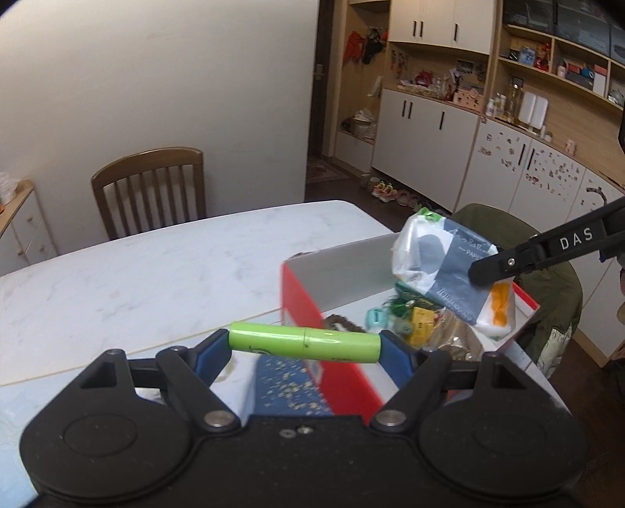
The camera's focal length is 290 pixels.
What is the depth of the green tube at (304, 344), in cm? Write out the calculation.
Actual span ≈ 1.7 cm
Endpoints: (303, 359), (306, 327)
Span in the image = √((306 - 303)² + (359 - 327)²) = 32 px
Distance = focal length × actual span / span in the image = 290 × 1.7 / 32 = 15.4 cm
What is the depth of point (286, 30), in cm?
93.5
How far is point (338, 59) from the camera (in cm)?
242.1
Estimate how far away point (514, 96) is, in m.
1.41
